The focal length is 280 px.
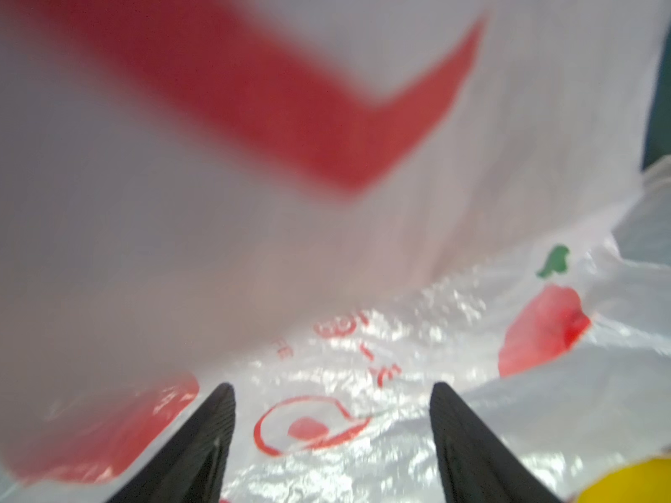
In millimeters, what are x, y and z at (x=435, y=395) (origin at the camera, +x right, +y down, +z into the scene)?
(33, 46, 96)

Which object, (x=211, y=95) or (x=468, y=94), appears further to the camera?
(x=468, y=94)

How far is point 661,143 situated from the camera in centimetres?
16.6

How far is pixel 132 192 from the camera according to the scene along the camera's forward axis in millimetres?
120

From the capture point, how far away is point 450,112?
0.451 ft

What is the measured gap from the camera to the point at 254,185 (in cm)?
13.0

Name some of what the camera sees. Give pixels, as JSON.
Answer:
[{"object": "bag", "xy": [412, 348]}]

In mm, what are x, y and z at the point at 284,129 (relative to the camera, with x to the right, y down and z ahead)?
(-23, -51, 125)

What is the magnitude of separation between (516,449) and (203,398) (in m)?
0.23

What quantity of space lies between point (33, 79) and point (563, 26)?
22.5 centimetres

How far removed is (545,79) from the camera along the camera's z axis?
0.14 metres

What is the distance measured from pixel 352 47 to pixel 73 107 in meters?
0.11

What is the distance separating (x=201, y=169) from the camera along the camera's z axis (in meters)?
0.12

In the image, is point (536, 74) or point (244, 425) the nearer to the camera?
point (536, 74)

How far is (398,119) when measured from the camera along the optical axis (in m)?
0.13

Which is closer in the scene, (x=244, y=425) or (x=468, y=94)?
(x=468, y=94)

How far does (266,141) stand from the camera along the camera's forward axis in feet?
0.41

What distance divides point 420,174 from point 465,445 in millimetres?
110
